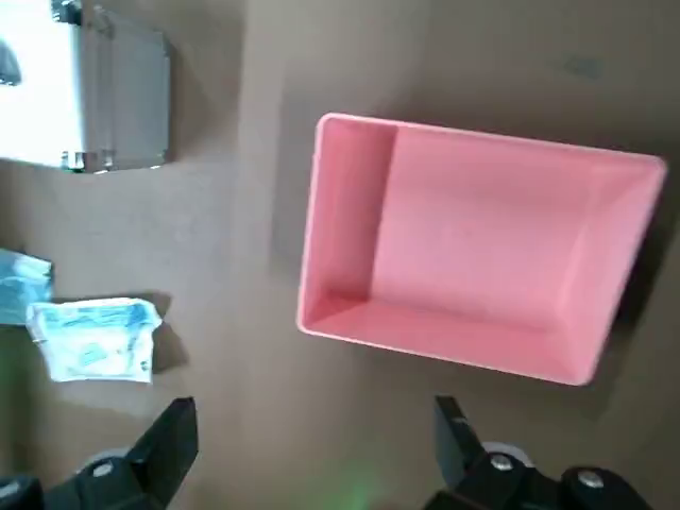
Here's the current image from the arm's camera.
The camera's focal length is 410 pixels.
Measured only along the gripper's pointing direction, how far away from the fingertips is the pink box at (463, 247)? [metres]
0.362
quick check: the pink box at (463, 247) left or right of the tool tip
right
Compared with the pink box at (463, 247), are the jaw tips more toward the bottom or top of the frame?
bottom
